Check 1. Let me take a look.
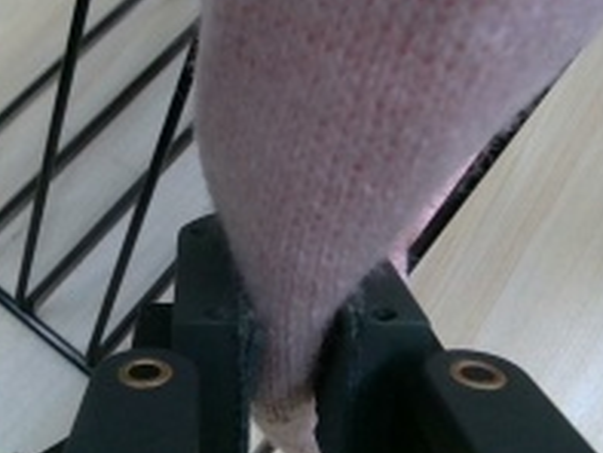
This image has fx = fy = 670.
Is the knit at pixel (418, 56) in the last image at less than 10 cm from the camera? yes
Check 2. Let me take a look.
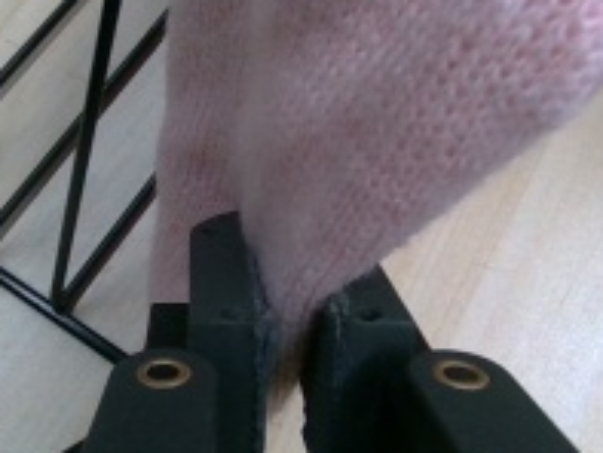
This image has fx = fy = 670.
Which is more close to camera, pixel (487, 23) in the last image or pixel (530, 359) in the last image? pixel (487, 23) in the last image
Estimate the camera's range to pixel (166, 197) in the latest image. ~14 cm
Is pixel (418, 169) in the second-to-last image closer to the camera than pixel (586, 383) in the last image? yes
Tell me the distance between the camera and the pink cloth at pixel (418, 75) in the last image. ~7 cm
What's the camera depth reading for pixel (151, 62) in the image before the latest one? ~28 cm
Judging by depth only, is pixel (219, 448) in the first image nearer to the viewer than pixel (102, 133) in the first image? yes
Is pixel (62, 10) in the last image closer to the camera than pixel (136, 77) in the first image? yes
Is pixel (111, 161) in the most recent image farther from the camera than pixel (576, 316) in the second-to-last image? no
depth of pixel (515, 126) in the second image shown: ~7 cm
